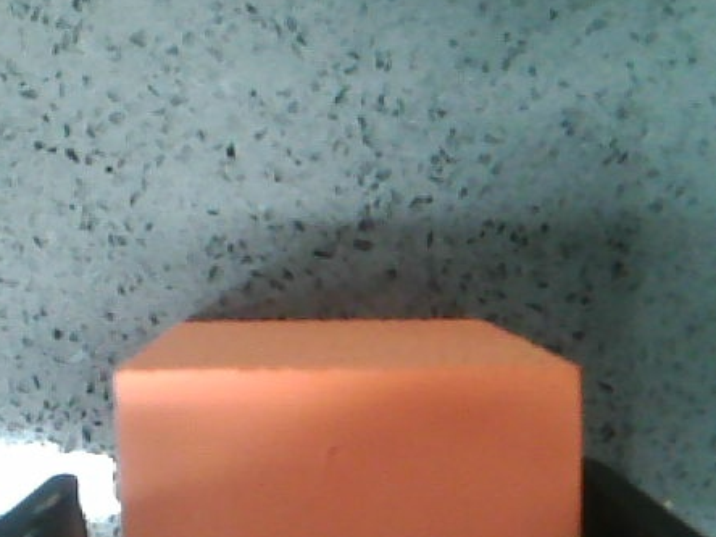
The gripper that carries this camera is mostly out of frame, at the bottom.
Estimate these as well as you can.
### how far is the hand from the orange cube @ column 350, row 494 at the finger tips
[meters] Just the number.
0.018

